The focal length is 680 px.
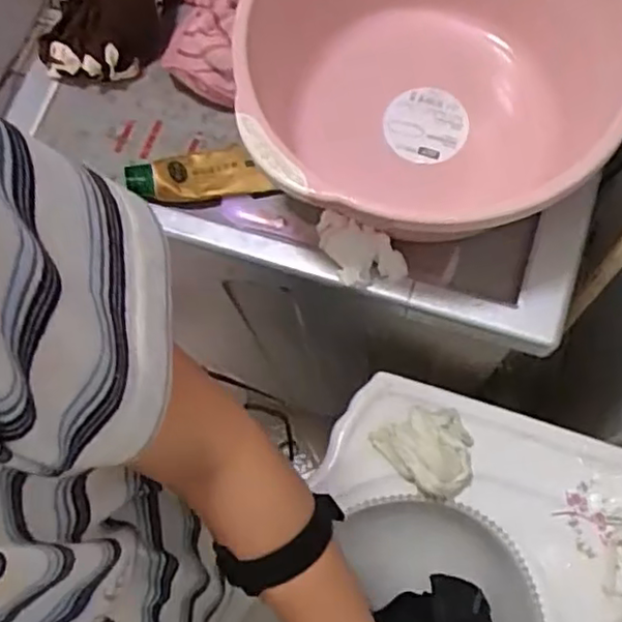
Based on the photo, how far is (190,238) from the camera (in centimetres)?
62.3

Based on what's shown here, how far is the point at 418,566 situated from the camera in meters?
0.74

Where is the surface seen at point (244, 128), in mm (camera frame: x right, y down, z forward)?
(-49, -135, 505)

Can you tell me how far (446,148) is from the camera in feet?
2.07

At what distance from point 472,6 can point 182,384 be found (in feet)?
1.58

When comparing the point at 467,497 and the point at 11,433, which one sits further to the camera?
the point at 467,497

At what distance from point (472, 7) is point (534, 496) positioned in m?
0.47

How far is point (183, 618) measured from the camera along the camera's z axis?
18.91 inches

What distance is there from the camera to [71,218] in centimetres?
27.1

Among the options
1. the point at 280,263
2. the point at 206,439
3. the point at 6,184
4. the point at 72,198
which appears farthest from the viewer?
the point at 280,263

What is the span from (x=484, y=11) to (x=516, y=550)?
511mm

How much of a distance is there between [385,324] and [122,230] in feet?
1.31

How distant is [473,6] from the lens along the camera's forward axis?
0.63 meters

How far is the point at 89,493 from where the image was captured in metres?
0.35

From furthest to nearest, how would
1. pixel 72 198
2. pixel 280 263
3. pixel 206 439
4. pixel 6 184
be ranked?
pixel 280 263 > pixel 206 439 > pixel 72 198 > pixel 6 184

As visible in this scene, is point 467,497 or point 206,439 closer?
point 206,439

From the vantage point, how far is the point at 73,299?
261 millimetres

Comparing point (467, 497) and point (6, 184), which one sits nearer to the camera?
point (6, 184)

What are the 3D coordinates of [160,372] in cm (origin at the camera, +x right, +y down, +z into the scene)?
(-6.7, 2.7, 30.7)

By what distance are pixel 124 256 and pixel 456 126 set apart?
432mm

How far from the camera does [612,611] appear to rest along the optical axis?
62.1 cm

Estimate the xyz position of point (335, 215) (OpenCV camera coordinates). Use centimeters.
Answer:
(2.2, -8.2, 58.6)

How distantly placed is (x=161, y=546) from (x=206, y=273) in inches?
11.97
